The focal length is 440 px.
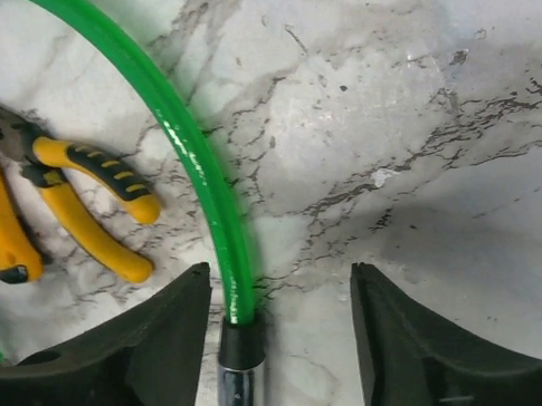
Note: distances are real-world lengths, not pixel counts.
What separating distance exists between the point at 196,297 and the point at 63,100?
0.155 m

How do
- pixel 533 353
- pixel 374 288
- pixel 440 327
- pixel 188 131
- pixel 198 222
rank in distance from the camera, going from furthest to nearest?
1. pixel 198 222
2. pixel 188 131
3. pixel 533 353
4. pixel 374 288
5. pixel 440 327

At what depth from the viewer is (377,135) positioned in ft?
0.485

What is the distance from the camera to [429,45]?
0.431ft

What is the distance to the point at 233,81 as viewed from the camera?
0.174m

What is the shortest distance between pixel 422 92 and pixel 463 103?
0.51 inches

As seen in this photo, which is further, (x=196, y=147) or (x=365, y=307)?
(x=196, y=147)

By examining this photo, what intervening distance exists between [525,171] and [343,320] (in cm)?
8.9

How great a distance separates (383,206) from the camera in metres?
0.153

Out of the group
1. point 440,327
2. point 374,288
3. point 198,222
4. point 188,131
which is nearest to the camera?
point 440,327

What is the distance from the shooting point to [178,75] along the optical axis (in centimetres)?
18.7

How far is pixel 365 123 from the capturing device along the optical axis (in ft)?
0.488

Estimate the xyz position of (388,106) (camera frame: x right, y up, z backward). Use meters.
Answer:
(0.039, 0.032, -0.143)

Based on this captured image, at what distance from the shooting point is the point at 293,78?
0.159 metres

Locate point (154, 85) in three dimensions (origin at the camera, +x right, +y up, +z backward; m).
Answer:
(-0.045, 0.046, -0.176)

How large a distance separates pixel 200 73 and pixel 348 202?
8.0 centimetres

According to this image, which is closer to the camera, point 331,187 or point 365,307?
point 365,307

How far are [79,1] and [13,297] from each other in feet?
0.774

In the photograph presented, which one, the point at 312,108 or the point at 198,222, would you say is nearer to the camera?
the point at 312,108

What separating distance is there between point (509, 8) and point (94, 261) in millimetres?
236

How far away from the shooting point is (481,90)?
0.127 meters

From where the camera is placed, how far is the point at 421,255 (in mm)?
150

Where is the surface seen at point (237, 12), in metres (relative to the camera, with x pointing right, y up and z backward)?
(-0.012, 0.070, -0.164)
